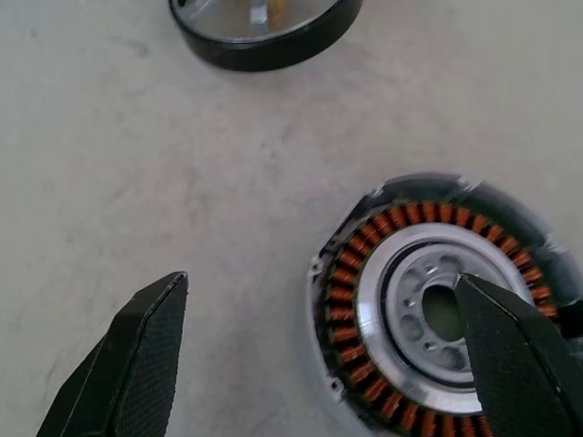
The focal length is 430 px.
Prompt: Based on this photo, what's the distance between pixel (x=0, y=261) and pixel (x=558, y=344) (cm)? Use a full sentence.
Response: The segment joining pixel (x=0, y=261) and pixel (x=558, y=344) has a length of 16.3 cm.

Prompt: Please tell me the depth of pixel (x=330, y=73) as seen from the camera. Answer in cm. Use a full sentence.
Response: The estimated depth of pixel (x=330, y=73) from the camera is 19.0 cm.

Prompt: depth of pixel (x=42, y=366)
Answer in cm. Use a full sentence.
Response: The distance from the camera to pixel (x=42, y=366) is 13.0 cm.

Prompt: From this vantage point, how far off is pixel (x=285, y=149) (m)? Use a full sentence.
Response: The distance from the camera to pixel (x=285, y=149) is 0.175 m.

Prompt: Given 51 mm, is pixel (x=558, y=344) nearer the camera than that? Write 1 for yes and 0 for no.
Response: 0

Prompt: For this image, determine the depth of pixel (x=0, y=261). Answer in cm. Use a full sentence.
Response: The range from the camera to pixel (x=0, y=261) is 14.3 cm.

